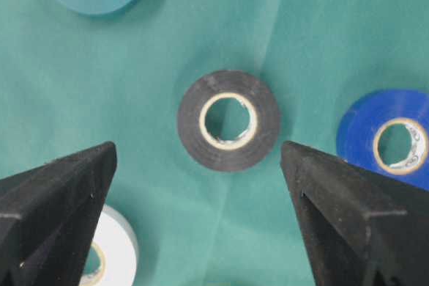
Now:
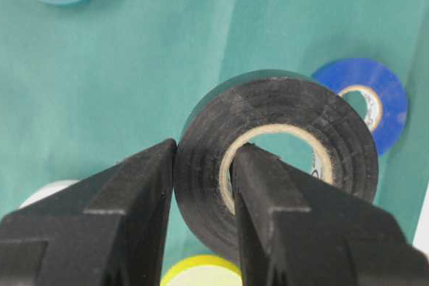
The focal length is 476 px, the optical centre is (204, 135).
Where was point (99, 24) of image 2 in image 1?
[130, 38]
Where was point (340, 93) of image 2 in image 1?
[383, 125]
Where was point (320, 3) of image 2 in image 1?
[366, 28]
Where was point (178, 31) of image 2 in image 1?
[212, 50]
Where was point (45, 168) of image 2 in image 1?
hidden
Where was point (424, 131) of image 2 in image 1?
out of view
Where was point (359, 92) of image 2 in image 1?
[404, 125]
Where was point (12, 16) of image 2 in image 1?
[41, 24]
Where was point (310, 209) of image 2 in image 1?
on the gripper
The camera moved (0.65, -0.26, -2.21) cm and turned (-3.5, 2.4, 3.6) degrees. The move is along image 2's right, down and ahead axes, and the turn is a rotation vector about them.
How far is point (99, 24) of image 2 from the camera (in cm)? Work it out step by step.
Same point in image 1: (130, 38)
Lens distortion: small
With the camera's turn undone = (130, 38) rotated by (3.5, -2.4, -3.6) degrees = (101, 12)
Disparity in y = 12 − 24 = -12 px
Pixels from centre = 12 − 135 = -123 px
Depth = (focal length × move down − pixels from centre × move ahead) ÷ disparity = (476 × (-0.26) − (-123) × (-2.21)) ÷ (-12) = (-123.76 − 271.83) ÷ (-12) = -395.59 ÷ (-12) = 33.0 cm
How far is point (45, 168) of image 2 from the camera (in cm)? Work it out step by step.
Same point in image 1: hidden, so can't triangulate
Estimated depth ≈ 33.6 cm
